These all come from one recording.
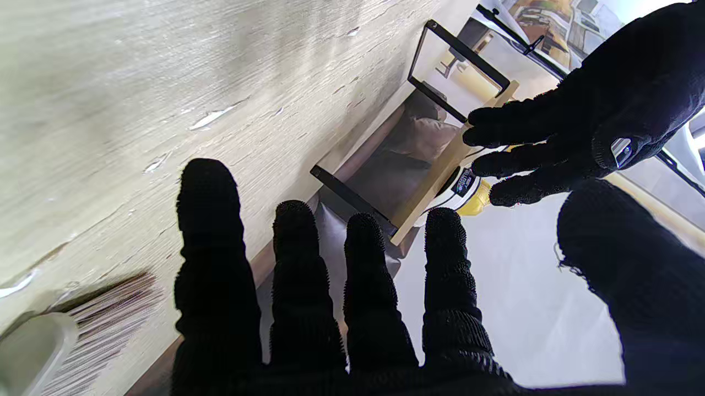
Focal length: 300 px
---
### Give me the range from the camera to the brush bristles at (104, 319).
169 mm

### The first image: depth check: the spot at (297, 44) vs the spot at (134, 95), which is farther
the spot at (297, 44)

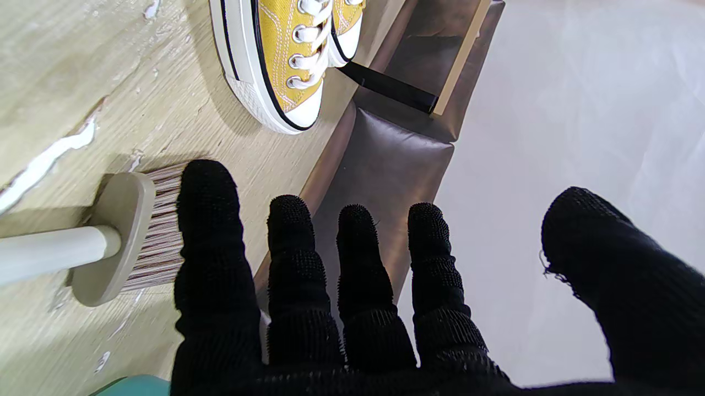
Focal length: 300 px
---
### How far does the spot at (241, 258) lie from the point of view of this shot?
86 mm

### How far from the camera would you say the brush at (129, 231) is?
159 mm

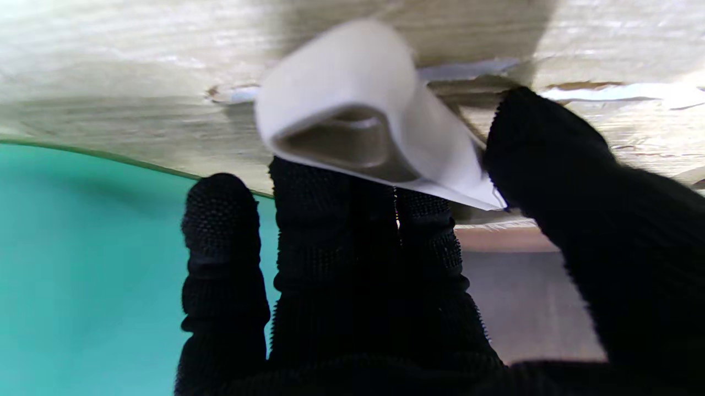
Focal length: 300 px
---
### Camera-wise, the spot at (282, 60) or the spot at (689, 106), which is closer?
the spot at (282, 60)

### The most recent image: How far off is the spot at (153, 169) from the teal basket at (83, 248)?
37 mm

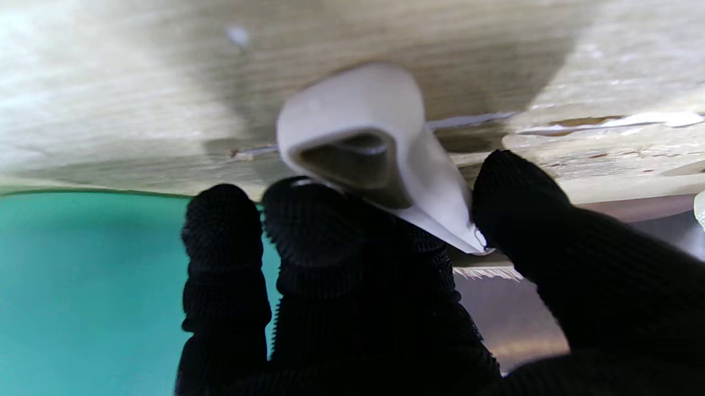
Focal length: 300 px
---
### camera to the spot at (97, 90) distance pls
44 mm

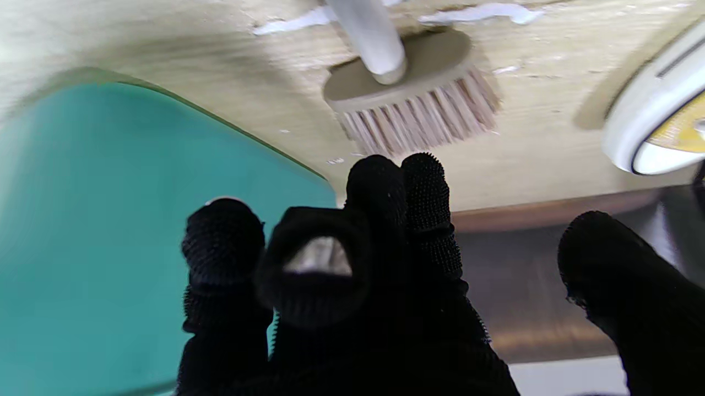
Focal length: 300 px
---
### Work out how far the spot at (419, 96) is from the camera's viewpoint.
153 mm

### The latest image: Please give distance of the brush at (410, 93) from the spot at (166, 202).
129 mm

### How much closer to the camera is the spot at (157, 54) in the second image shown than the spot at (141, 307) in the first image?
37 mm

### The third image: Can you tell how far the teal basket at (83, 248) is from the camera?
98 mm

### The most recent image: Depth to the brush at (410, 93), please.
142 mm

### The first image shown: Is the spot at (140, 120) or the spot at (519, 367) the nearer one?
the spot at (140, 120)

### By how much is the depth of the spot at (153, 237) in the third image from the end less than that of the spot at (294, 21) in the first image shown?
54 mm

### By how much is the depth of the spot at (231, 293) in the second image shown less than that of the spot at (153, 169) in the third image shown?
42 mm

